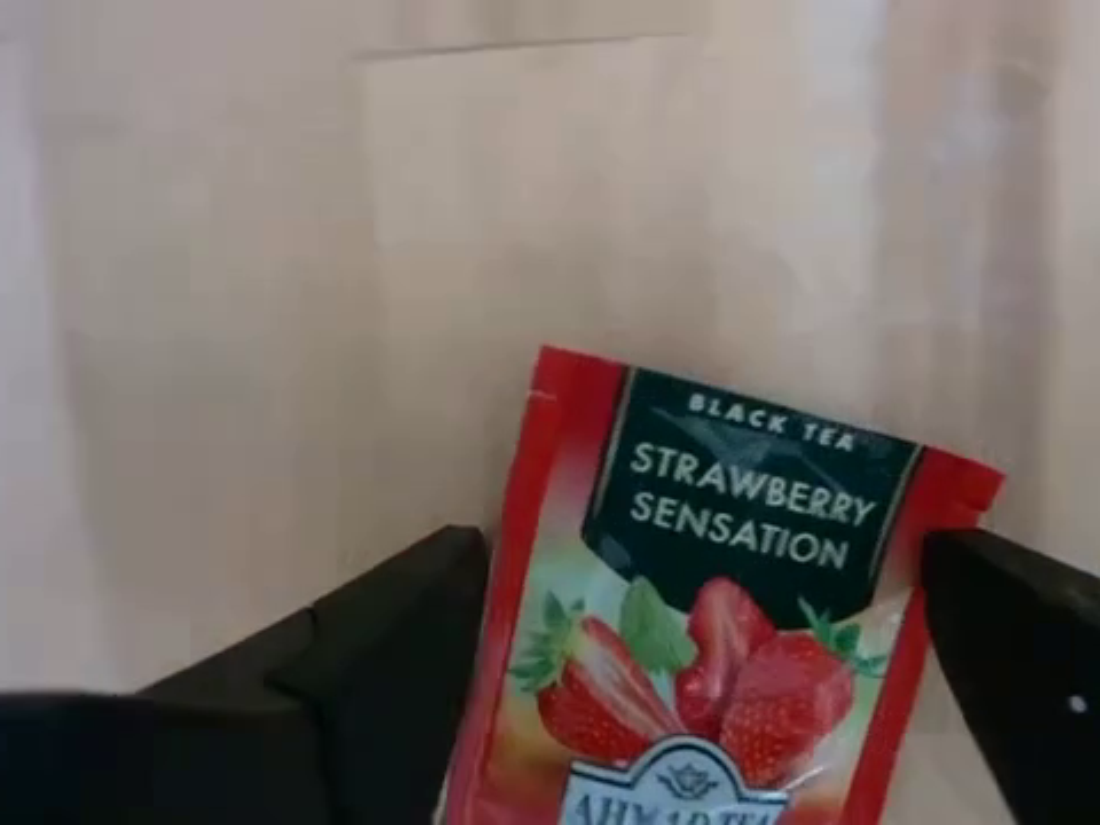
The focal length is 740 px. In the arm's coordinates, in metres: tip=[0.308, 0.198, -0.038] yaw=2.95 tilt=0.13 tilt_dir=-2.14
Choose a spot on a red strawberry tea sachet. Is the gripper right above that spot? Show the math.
Red strawberry tea sachet: pixel (725, 619)
Where the gripper would land: (708, 540)
Error right in the image ≈ 0.001 m
Error up in the image ≈ -0.008 m
Image right, in the arm's axes = (cos(yaw), sin(yaw)) = (cos(2.95), sin(2.95)) = (-0.982, 0.190)
Image up, in the arm's axes = (-sin(yaw), cos(yaw)) = (-0.190, -0.982)
Move = error right · image right + error up · image up = 0.001 · (-0.982, 0.190) + (-0.008) · (-0.190, -0.982) = (0.001, 0.008) m
Target = tip + move = (0.308, 0.198) + (0.001, 0.008) = (0.309, 0.206) m
Length of the move = √(0.001² + 0.008²) = 0.008 m
Lined up (within 0.02 m)? 0.008 < 0.02, so yes
